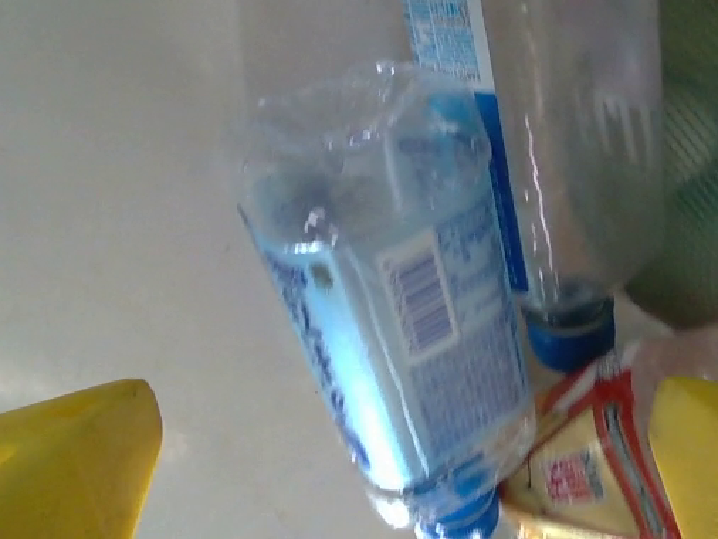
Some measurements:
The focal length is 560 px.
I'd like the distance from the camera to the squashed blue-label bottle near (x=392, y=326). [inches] 4.9 in.
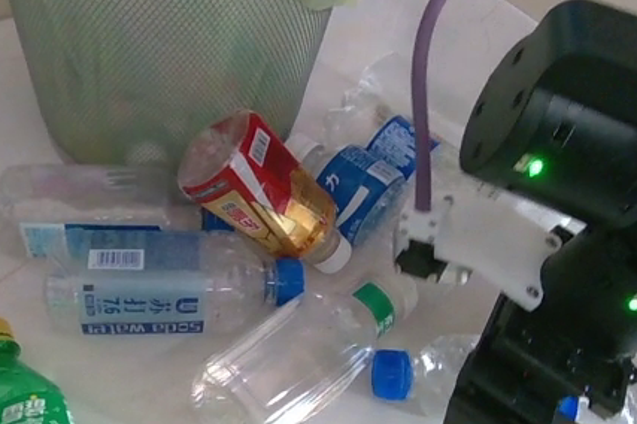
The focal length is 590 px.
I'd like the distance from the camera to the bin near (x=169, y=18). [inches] 12.5 in.
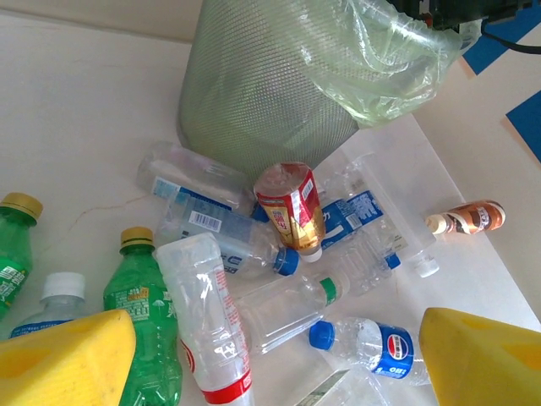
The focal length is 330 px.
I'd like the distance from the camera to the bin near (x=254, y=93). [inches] 12.5 in.
